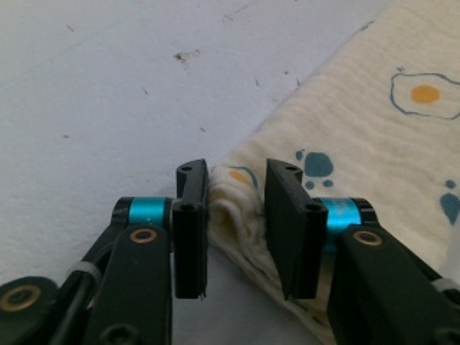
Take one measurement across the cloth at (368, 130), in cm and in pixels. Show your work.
True span ≈ 7.7 cm
Edges: (316, 75), (453, 220)
Span in the image = √((453 - 316)² + (220 - 75)²) = 199 px
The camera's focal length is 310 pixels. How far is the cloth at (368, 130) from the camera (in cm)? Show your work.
Depth = focal length · true span / span in the image = 310 · 7.7 / 199 = 12.0 cm
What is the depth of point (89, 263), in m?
0.066
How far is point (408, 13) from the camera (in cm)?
17.6
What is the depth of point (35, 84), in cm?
13.6
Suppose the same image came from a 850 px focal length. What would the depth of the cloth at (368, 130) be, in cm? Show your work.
Depth = focal length · true span / span in the image = 850 · 7.7 / 199 = 32.9 cm
